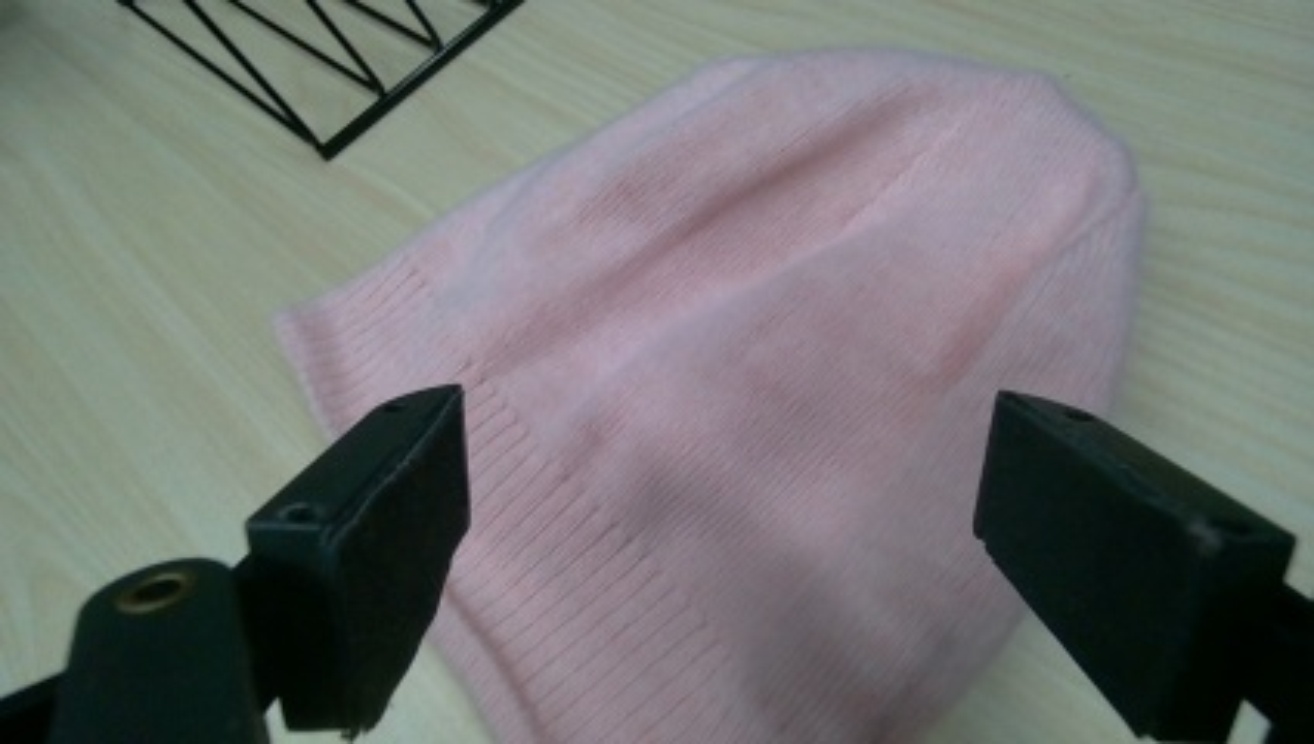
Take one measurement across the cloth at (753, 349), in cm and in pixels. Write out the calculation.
Actual size ≈ 16.2 cm
Opposite edges: (622, 118), (953, 700)
Size in pixels = √((953 − 622)² + (700 − 118)²) = 670 px
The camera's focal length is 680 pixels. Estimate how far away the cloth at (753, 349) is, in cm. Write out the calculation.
Distance from the camera = focal length × actual size ÷ size in pixels = 680 × 16.2 ÷ 670 = 16.4 cm
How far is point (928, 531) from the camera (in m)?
0.136
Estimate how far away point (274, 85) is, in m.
0.287
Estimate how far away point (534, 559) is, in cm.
15.8
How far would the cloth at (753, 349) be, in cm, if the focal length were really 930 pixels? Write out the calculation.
Distance from the camera = focal length × actual size ÷ size in pixels = 930 × 16.2 ÷ 670 = 22.5 cm
